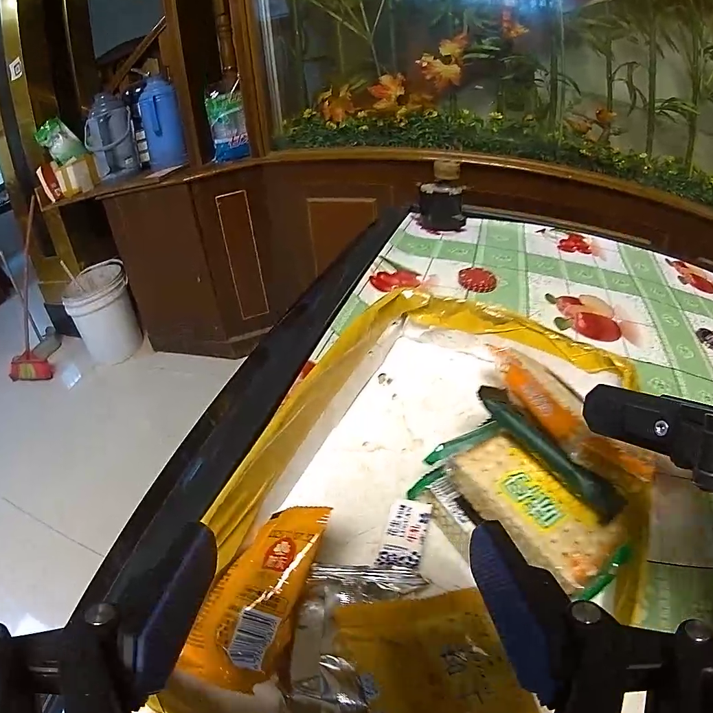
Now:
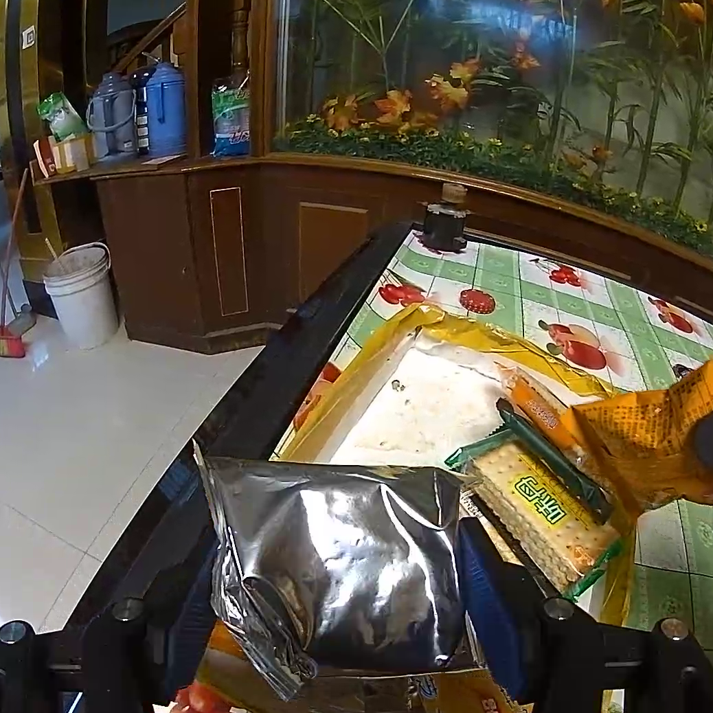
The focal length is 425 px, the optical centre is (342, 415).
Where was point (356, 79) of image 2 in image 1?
[346, 68]
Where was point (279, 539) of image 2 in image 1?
moved
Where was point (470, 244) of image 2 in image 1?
[470, 221]
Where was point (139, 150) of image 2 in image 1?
[141, 164]
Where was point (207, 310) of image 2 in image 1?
[227, 315]
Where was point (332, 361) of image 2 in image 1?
[313, 358]
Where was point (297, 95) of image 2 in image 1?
[290, 91]
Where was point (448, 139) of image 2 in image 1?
[448, 118]
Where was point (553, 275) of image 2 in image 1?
[562, 245]
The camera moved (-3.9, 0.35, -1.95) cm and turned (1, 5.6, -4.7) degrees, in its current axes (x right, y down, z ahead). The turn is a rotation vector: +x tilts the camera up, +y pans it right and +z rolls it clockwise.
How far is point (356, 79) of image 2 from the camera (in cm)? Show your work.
Match in image 1: (346, 68)
Lens distortion: too large to triangulate
Depth by eye ~ 99.3 cm
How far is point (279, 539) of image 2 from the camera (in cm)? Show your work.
Match in image 1: it moved, so can't triangulate
Depth by eye ~ 9.9 cm
